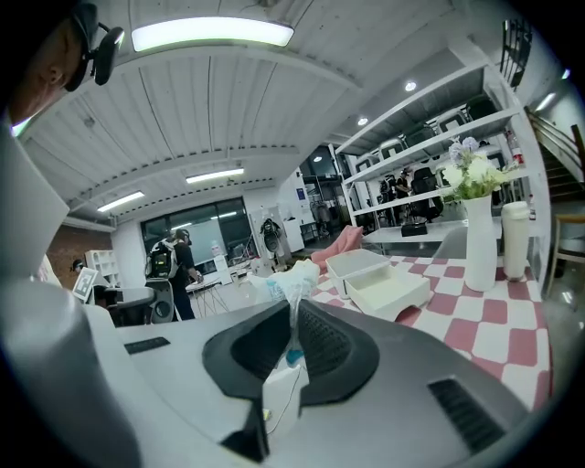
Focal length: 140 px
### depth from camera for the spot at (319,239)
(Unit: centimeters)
550.9 centimeters

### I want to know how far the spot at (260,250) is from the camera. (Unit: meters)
4.438 meters

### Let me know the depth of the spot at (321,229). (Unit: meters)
5.585 meters

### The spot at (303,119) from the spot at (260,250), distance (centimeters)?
379.5 centimeters

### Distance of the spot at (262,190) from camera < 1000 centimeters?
Yes

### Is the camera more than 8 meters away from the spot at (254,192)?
No

